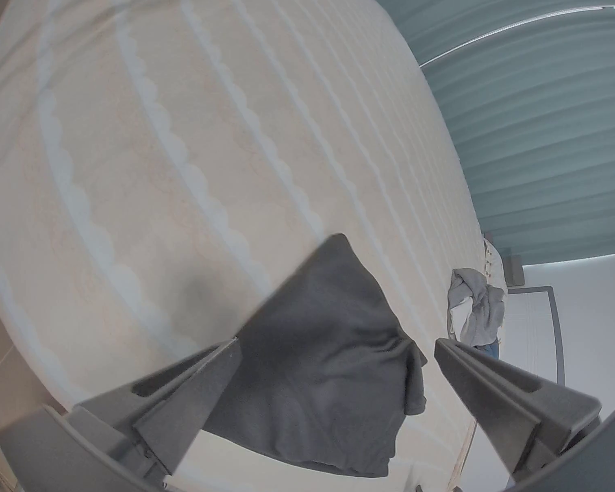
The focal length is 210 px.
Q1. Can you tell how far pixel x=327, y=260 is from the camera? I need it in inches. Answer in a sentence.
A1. Pixel x=327, y=260 appears at a camera distance of 7.7 in.

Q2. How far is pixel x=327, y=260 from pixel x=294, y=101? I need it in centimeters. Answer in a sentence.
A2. The straight-line distance between pixel x=327, y=260 and pixel x=294, y=101 is 18.1 cm.

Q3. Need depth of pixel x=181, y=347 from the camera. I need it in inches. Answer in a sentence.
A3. In this image, the depth of pixel x=181, y=347 is roughly 4.8 in.

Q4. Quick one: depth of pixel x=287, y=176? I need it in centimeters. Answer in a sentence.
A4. Along the camera's viewing axis, pixel x=287, y=176 is 19.5 cm out.

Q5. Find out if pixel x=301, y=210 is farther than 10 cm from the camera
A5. yes

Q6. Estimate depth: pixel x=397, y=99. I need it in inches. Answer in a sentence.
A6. Pixel x=397, y=99 appears at a camera distance of 16.7 in.

